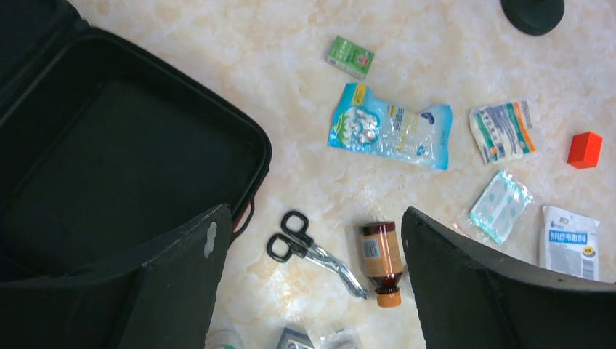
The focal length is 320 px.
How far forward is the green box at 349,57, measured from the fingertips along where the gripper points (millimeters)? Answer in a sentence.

Measured along the approach axis, the fingertips are short of the green box at 349,57 by 309 mm.

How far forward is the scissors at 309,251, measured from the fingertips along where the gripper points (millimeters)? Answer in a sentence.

Measured along the approach axis, the fingertips are short of the scissors at 309,251 by 97 mm.

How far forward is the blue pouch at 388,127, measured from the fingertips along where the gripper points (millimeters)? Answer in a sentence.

Measured along the approach axis, the fingertips are short of the blue pouch at 388,127 by 231 mm.

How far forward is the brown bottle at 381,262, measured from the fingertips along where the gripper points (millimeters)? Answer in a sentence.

Measured along the approach axis, the fingertips are short of the brown bottle at 381,262 by 76 mm.

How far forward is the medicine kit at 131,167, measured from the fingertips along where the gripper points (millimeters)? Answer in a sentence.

Measured along the approach axis, the fingertips are short of the medicine kit at 131,167 by 157 mm.

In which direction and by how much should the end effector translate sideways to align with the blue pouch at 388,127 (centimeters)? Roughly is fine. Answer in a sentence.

For the fingers to line up with the blue pouch at 388,127, the hand should shift 10 cm to the right.

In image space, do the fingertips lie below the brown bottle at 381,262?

No.

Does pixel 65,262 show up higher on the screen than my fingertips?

No.

